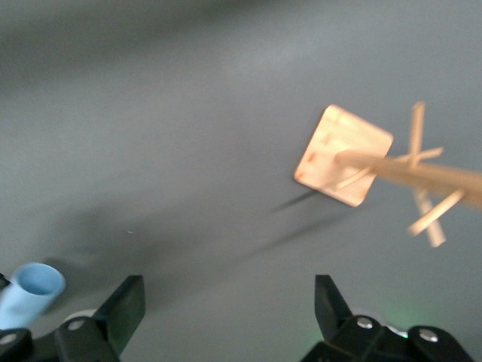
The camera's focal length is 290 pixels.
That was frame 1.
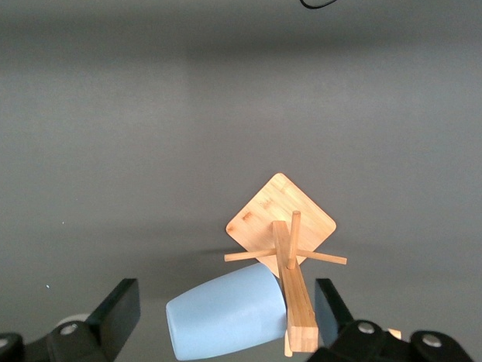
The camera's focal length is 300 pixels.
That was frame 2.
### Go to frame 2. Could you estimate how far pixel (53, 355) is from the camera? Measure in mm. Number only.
92

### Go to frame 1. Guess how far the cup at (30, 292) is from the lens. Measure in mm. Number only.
507

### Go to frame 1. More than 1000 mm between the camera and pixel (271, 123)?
no

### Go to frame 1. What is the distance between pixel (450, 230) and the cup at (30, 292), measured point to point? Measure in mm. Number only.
871

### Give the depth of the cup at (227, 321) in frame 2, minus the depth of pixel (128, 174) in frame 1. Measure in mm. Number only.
-279

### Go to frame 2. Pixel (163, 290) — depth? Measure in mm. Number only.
634

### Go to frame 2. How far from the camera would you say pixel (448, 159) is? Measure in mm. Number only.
562

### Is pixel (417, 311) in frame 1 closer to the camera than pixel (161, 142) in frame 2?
no

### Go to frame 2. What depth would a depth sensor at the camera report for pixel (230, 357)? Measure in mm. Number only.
651

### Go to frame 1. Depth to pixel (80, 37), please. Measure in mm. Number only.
499

